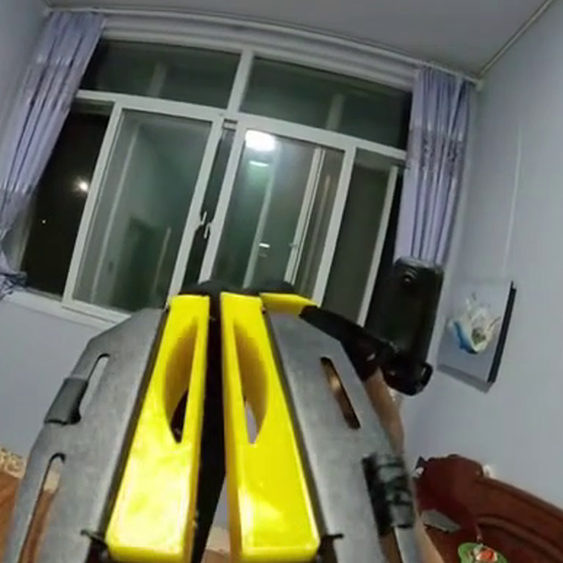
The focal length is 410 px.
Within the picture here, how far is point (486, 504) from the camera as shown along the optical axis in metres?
1.685

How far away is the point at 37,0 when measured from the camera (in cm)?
255.7

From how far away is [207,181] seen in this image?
299.8cm

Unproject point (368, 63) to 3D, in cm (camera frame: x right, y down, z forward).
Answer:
(72.4, -167.9, 295.9)

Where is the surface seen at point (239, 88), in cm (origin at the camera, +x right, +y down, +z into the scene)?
(-28.1, -148.3, 296.3)

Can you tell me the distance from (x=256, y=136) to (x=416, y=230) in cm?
135.6

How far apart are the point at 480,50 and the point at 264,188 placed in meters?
1.938

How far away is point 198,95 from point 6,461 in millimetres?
2858

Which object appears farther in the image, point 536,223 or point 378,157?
point 378,157

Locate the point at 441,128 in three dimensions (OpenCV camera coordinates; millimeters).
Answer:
(1223, -1133, 2902)

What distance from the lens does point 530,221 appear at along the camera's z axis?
2104 millimetres

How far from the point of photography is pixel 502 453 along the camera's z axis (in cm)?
184.3

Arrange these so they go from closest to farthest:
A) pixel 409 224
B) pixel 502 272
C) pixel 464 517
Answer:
1. pixel 464 517
2. pixel 502 272
3. pixel 409 224

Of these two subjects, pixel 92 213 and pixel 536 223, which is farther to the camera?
pixel 92 213

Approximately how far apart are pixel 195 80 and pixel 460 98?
2057mm

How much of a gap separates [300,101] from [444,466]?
2.671 meters

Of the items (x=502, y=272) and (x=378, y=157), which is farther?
(x=378, y=157)

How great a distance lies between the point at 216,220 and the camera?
299.6 cm

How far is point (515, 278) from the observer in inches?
84.79

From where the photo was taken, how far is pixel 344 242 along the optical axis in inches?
120.77

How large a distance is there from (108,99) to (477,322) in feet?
10.166

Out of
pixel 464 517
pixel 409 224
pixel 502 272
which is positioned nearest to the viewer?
pixel 464 517

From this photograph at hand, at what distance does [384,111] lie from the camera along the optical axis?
120.22 inches
